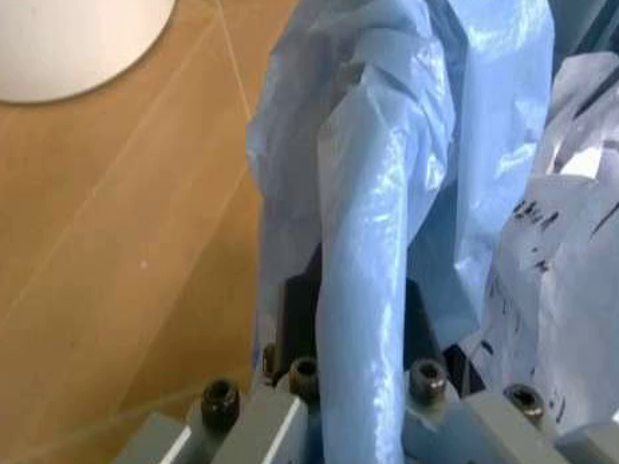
In camera coordinates, point (150,8) has a depth of 22.2 inches.
Measured from the camera, the closer of point (177,225) and point (115,370) is point (115,370).
The distance from point (150,8) to point (56,303) is 11.8 inches.
The range from the camera to point (231,145) is 21.2 inches.
The z-distance from the camera to point (201,36) is 23.8 inches.
